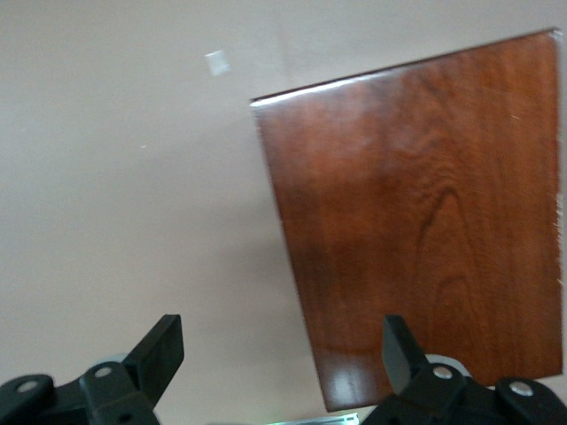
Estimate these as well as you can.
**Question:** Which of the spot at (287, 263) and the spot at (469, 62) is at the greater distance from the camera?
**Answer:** spot at (287, 263)

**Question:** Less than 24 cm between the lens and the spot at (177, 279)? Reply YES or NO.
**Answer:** NO

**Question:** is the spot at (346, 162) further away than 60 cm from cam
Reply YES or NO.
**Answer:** NO

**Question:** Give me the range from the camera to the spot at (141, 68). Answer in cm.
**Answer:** 49.1

